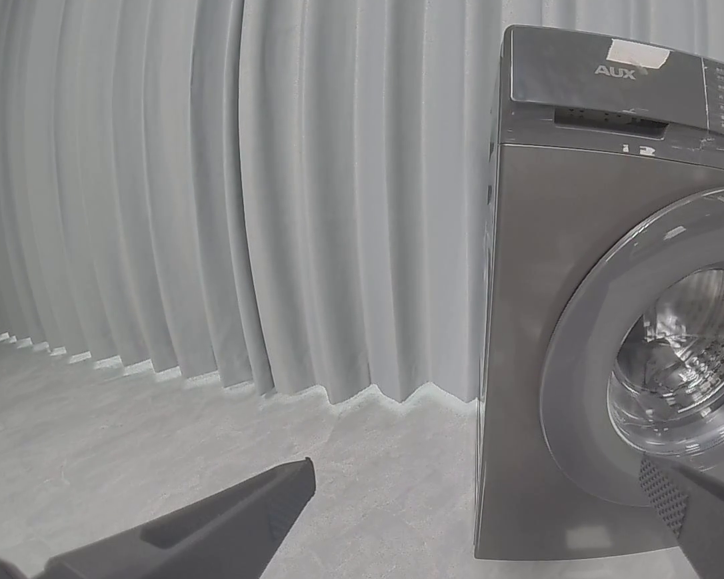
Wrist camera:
[request] How much distance separates the camera from the spot at pixel (323, 126) (mm)?
[reply] Around 860 mm.
[request] I'm wondering how far the spot at pixel (291, 280) is from the spot at pixel (424, 66). (Unit: mm)
[reply] Around 684 mm.
[request] What's the distance from my viewpoint to the spot at pixel (583, 540) (mm)?
[reply] Around 440 mm.
[request] Give the depth of the spot at pixel (368, 282) relative to the camera. (Unit: mm)
[reply] Around 977 mm.
[request] So how far away from us is the spot at pixel (291, 280) in this picture (mm)?
[reply] Around 1046 mm.
[request] The spot at pixel (287, 82) is how far from the camera (mm)?
[reply] Around 857 mm.
[request] Quick one: depth of the spot at pixel (405, 259) (mm)?
[reply] Around 920 mm.
